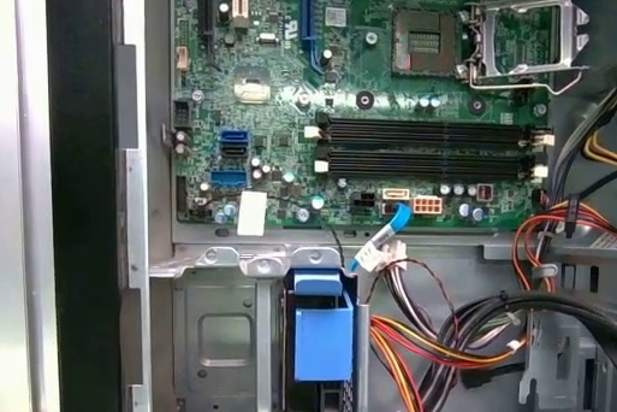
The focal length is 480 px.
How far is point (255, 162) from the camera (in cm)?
28.9
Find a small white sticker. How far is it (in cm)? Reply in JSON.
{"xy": [253, 210], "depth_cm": 24.5}
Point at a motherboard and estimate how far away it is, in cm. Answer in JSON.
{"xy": [325, 98], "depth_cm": 30.2}
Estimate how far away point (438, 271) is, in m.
0.330
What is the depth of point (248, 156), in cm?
29.9
